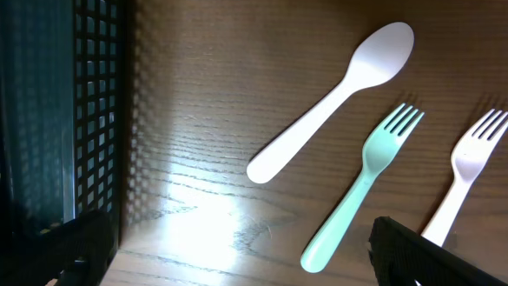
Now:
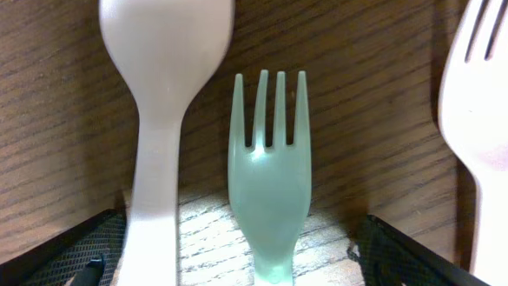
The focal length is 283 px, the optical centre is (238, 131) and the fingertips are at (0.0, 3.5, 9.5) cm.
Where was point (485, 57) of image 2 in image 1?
[478, 137]
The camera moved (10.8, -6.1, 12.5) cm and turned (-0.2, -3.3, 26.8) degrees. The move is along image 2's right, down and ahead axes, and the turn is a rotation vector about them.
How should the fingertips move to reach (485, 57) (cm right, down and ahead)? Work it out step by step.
Same point in image 1: (478, 137)
Lens distortion: small, but the shift is too small to rely on once the turn is undone
Depth ≈ 7.9 cm
Right of the camera = (x − centre x) × depth / focal length = (485 − 238) × 7.9 / 283 = 6.9 cm
Down from the camera = (y − centre y) × depth / focal length = (57 − 131) × 7.9 / 283 = -2.1 cm
From the fingertips = (right, down, depth) − fingertips = (6.9, -2.1, 7.9) − (0.0, 3.5, 9.5) = (6.9, -5.6, -1.6) cm
Between the fingers? no
